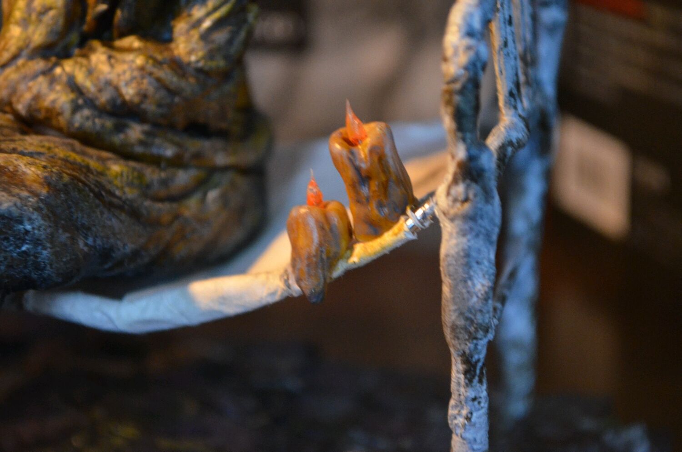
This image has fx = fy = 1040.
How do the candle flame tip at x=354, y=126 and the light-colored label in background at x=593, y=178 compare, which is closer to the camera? The candle flame tip sits closer.
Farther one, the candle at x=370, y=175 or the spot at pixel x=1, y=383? Probably the spot at pixel x=1, y=383.
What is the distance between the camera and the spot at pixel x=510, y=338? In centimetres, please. The camera is 15.7 centimetres from the spot at pixel x=510, y=338.
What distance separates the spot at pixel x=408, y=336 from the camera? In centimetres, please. Estimated at 21.1 centimetres.
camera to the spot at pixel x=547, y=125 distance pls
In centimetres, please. 14.6 centimetres, roughly.
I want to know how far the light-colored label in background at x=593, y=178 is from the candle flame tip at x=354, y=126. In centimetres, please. roughly 10.8 centimetres
